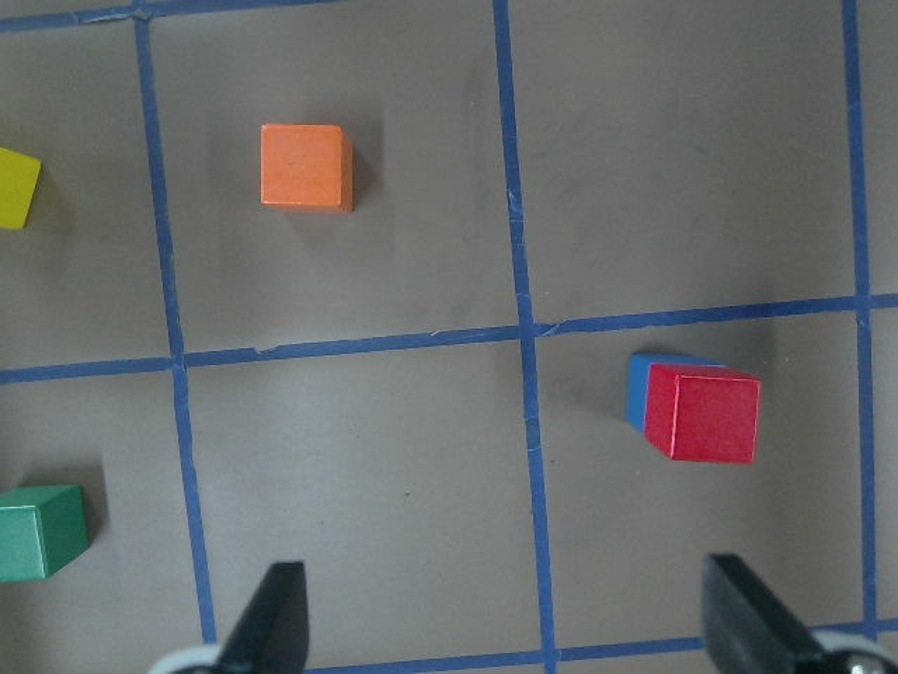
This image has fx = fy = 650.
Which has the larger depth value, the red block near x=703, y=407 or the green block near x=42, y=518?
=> green block
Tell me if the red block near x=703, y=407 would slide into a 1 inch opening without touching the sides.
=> no
